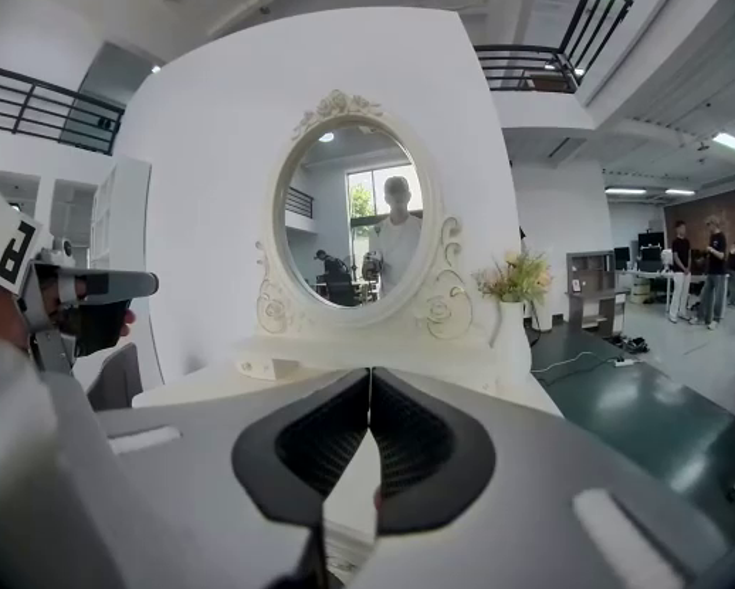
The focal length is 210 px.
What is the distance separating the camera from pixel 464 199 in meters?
0.448

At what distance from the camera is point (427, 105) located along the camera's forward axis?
42.6 cm

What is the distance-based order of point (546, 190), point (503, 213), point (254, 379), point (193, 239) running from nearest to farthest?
point (503, 213)
point (254, 379)
point (193, 239)
point (546, 190)

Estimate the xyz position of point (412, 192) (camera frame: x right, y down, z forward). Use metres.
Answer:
(0.112, -0.253, 0.488)

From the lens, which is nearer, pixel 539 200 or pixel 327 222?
pixel 327 222

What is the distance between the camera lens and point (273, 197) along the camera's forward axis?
57.6 centimetres

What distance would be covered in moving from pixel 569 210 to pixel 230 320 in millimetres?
3906

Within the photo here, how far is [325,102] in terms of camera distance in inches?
19.08

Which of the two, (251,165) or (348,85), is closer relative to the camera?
(348,85)

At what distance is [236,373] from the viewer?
56.2 centimetres

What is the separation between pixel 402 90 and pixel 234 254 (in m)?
0.731

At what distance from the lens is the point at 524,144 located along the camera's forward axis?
1.669 metres

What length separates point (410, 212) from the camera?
49.9 cm

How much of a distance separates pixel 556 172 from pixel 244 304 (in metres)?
3.894

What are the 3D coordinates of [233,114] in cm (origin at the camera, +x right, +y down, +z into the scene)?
(-54.7, -69.8, 59.5)

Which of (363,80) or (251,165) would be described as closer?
(363,80)

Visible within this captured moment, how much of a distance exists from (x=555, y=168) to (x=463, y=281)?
11.416 ft

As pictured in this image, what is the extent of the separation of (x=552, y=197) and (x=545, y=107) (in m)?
1.484

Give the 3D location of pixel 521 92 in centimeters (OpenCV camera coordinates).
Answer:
(149.5, -188.9, 123.6)

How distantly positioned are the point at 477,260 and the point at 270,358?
0.559 m

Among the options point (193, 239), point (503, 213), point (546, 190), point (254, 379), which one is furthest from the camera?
point (546, 190)

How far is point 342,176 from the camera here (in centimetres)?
54.0

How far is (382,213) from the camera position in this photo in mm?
524
